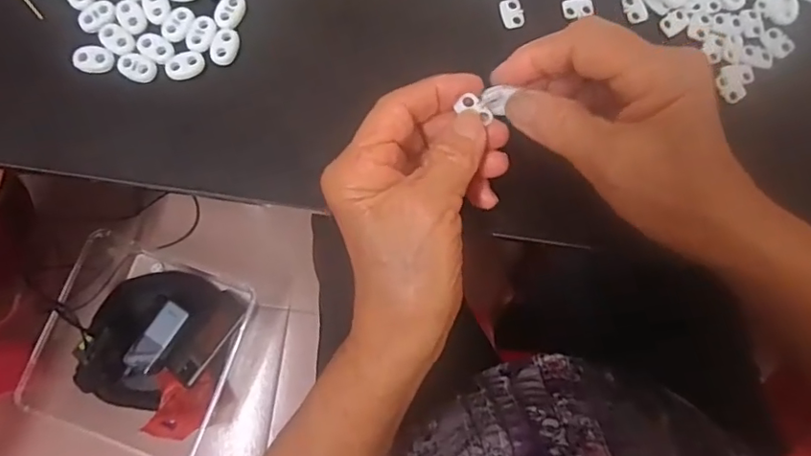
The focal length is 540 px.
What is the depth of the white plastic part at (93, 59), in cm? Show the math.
Edge pixels: (72, 59), (114, 59)
Real size ≈ 2.5 cm
Size in pixels = 114 - 72 = 42 px
Distance from the camera = focal length × real size / size in pixels = 540 × 2.5 / 42 = 32.1 cm
